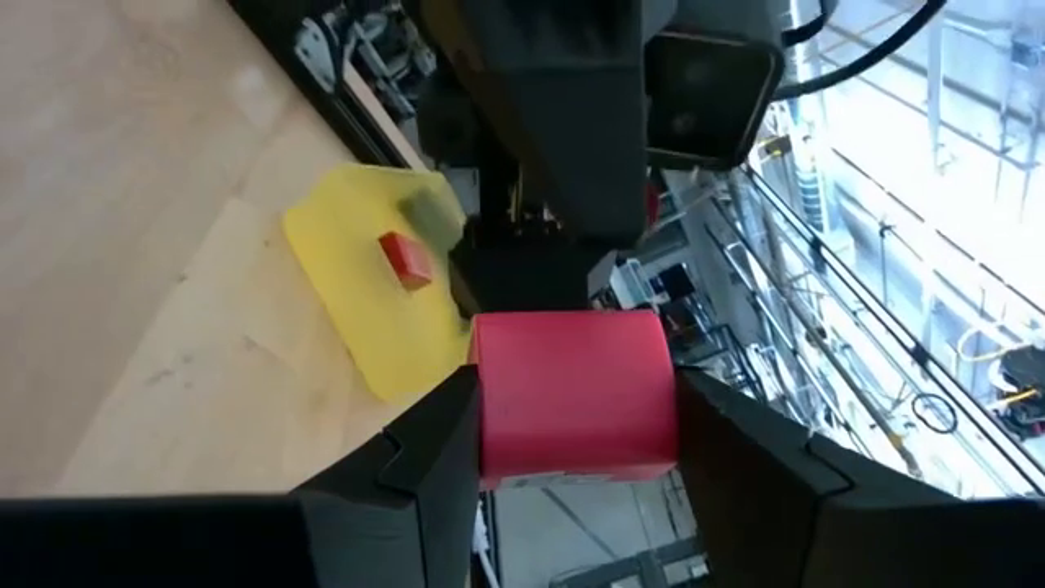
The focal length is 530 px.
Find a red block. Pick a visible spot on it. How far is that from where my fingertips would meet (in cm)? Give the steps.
Where the fingertips would meet: pixel (576, 386), depth ≈ 10.9 cm
Red block: pixel (404, 252), depth ≈ 50.3 cm
Ahead = object depth - fingertip depth = 50.3 - 10.9 = 39.4 cm
Right of the fingertips ≈ -12.6 cm
Down from the fingertips ≈ -6.1 cm
Straight-line distance = √(ahead² + right² + down²) = √(39.4² + (-12.6)² + (-6.1)²) = 41.8 cm
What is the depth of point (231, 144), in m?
0.381
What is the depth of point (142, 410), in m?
0.236
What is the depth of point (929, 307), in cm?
408.6
